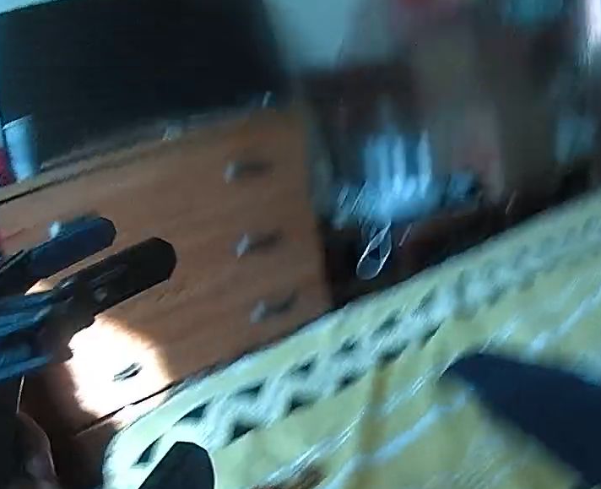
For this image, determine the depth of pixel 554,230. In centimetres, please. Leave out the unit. 102.8
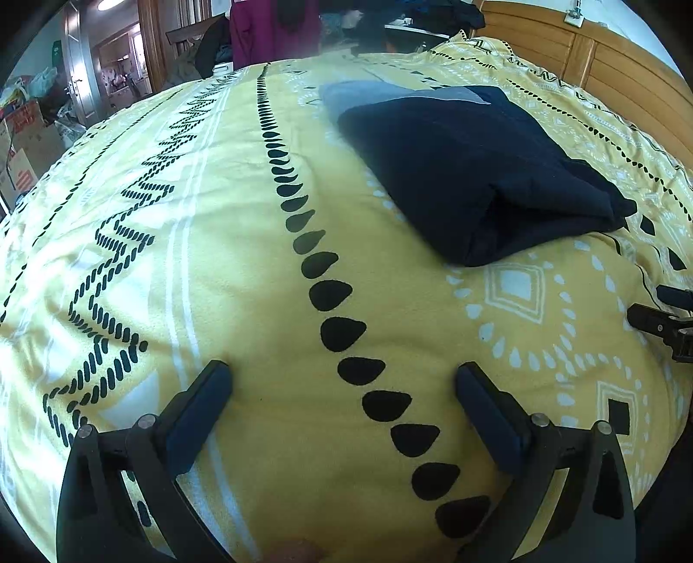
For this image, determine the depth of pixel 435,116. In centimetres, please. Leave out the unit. 17.6
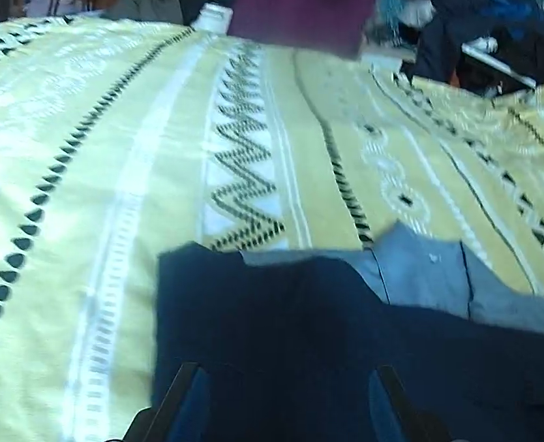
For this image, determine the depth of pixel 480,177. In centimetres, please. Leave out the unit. 63.9
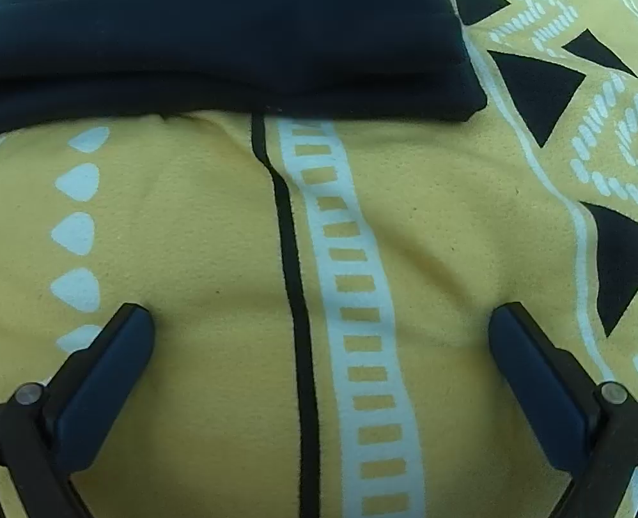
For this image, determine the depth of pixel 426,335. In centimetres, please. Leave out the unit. 9.7
